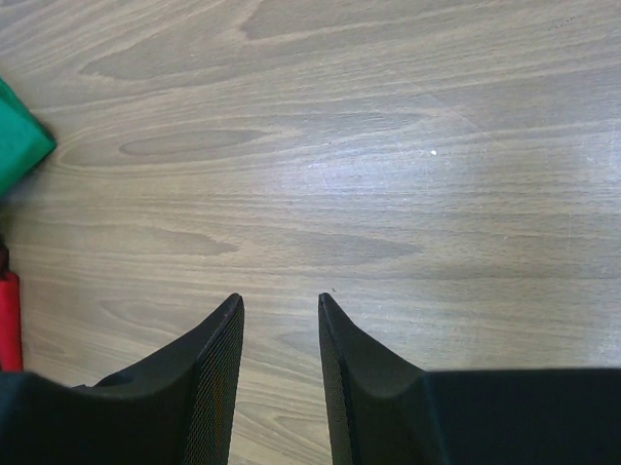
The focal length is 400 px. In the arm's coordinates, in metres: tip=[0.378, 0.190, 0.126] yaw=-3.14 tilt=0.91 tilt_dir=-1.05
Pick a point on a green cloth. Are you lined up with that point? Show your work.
Green cloth: pixel (6, 141)
Where the gripper would land, going straight down: (383, 262)
Gap right in the image ≈ -0.384 m
Gap up in the image ≈ 0.102 m
Image right, in the arm's axes = (cos(yaw), sin(yaw)) = (cos(-3.14), sin(-3.14)) = (-1.000, -0.002)
Image up, in the arm's axes = (-sin(yaw), cos(yaw)) = (0.002, -1.000)
Move = gap right × image right + gap up × image up = -0.384 × (-1.000, -0.002) + 0.102 × (0.002, -1.000) = (0.384, -0.101) m
Target = tip + move = (0.378, 0.190) + (0.384, -0.101) = (0.762, 0.089) m
Length of the move = √(0.384² + (-0.101)²) = 0.397 m
Lined up (within 0.02 m)? 0.397 ≥ 0.02, so no
